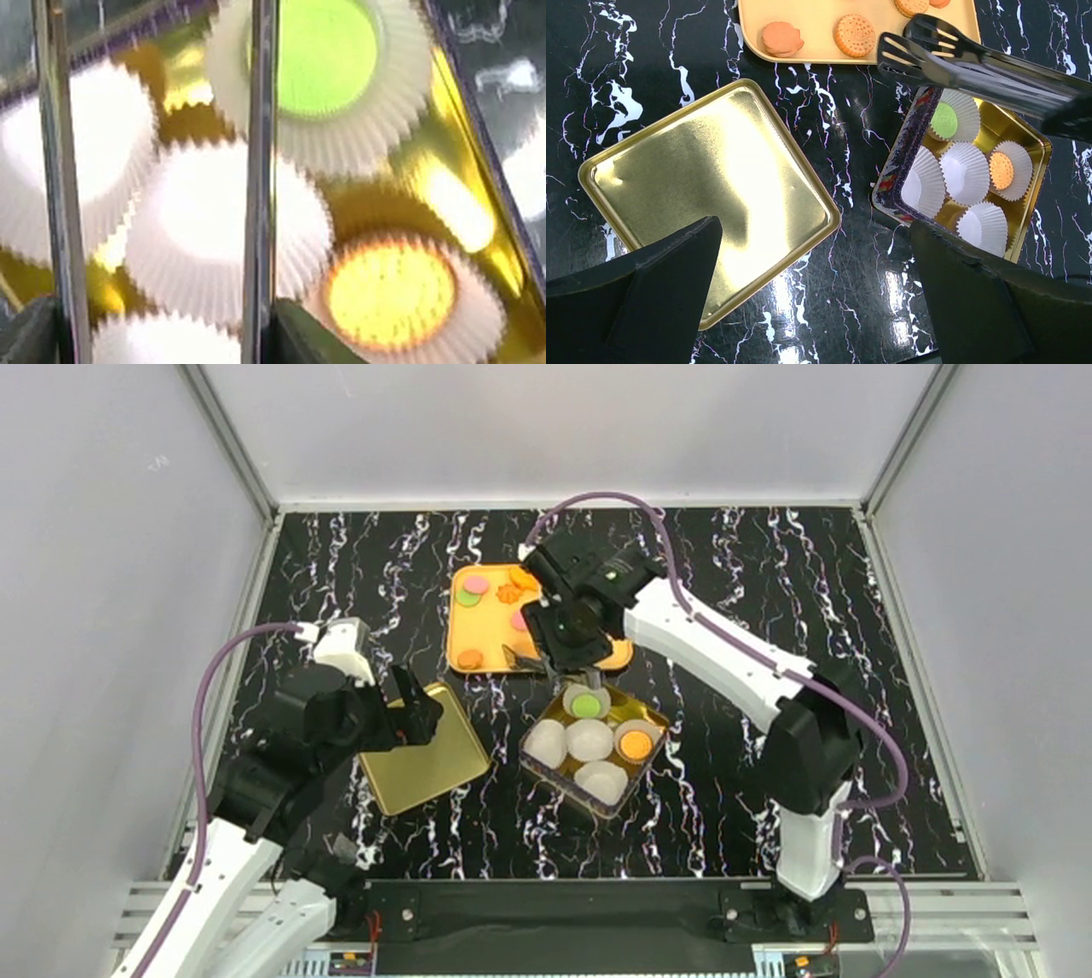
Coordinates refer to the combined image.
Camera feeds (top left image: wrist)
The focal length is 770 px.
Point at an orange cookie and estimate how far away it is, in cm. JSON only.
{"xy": [390, 292], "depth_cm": 29.2}
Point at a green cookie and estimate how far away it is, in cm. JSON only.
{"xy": [318, 53], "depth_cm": 26.2}
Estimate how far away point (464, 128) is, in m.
0.240
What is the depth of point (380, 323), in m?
0.298
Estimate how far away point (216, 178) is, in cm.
26.7
